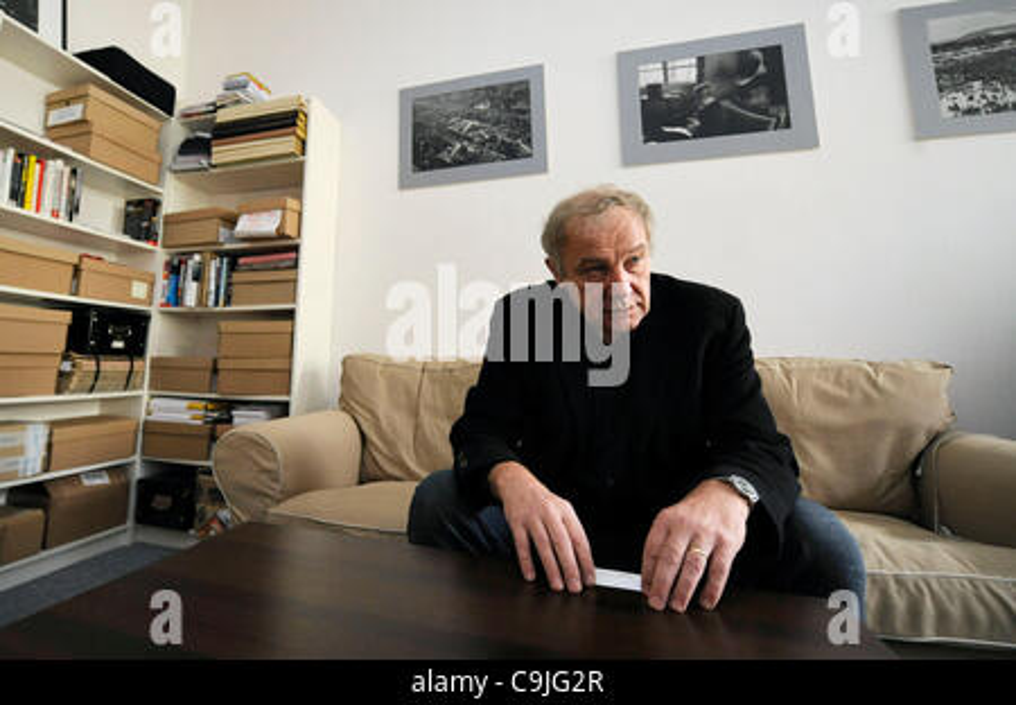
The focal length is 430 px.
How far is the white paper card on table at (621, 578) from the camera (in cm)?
54.9
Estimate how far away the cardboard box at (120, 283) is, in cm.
187.0
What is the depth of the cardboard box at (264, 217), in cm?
193.0
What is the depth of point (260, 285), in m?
1.95
